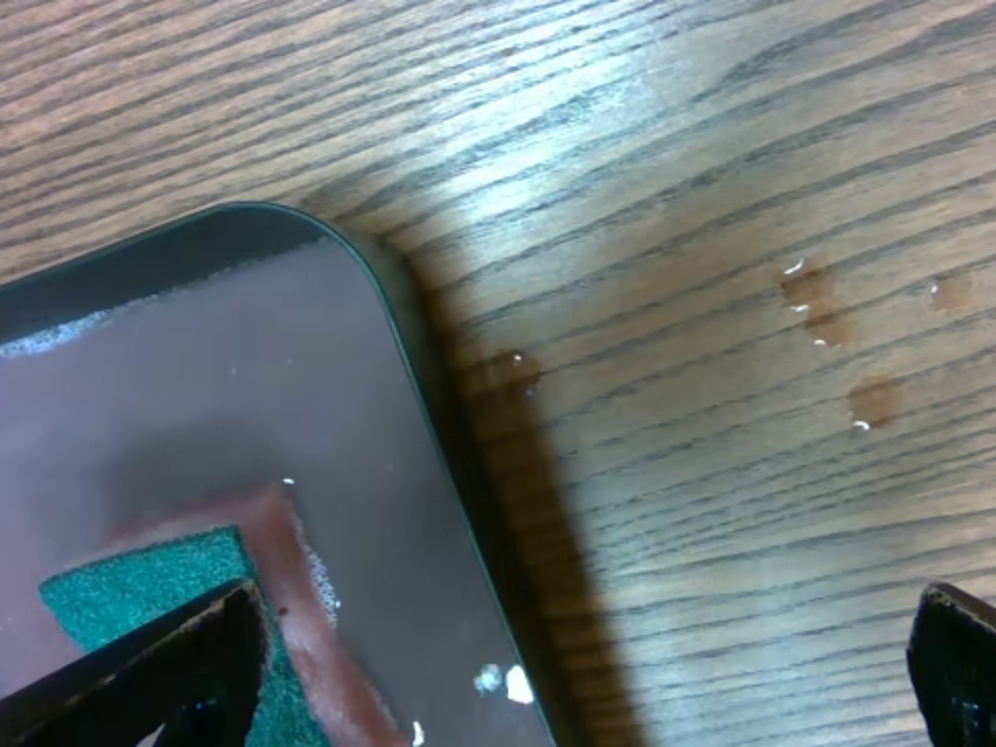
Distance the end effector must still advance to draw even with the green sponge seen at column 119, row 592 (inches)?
Approximately 2.7 inches.
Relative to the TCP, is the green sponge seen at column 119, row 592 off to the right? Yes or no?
No.
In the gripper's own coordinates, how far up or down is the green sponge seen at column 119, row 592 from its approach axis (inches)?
2.4 inches down.
